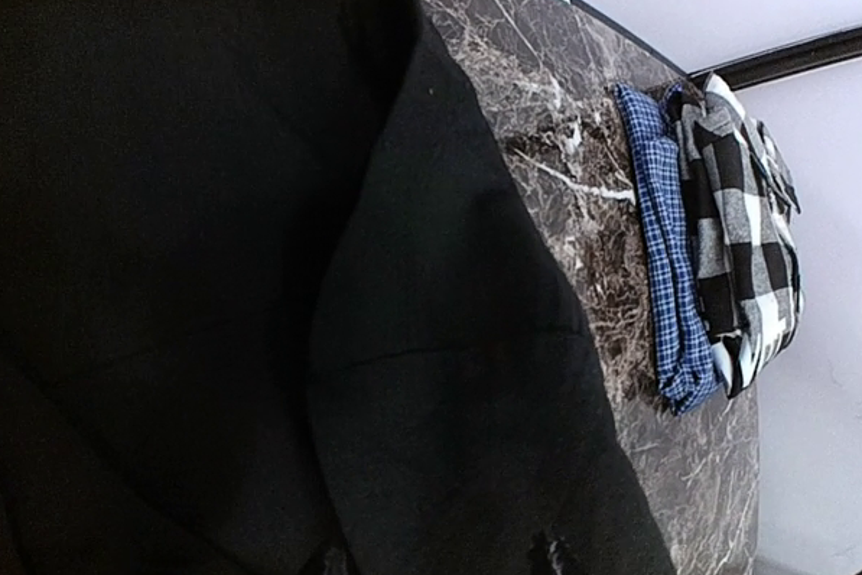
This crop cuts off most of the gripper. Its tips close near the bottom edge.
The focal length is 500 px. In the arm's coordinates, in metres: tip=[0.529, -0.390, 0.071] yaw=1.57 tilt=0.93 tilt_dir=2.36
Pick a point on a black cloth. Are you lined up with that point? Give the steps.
Black cloth: at (283, 321)
Spot straight below the gripper: (334, 520)
Error right in the image: about -0.015 m
Error up in the image: about 0.053 m
Image right, in the arm's axes = (cos(yaw), sin(yaw)) = (cos(1.57), sin(1.57)) = (0.001, 1.000)
Image up, in the arm's axes = (-sin(yaw), cos(yaw)) = (-1.000, 0.001)
Move = error right * image right + error up * image up = -0.015 * (0.001, 1.000) + 0.053 * (-1.000, 0.001) = (-0.053, -0.015) m
New position = tip + move = (0.529, -0.390) + (-0.053, -0.015) = (0.476, -0.405) m
Length of the move = sqrt((-0.053)^2 + (-0.015)^2) = 0.055 m
Lined up (within 0.02 m)? 0.055 >= 0.02, so no
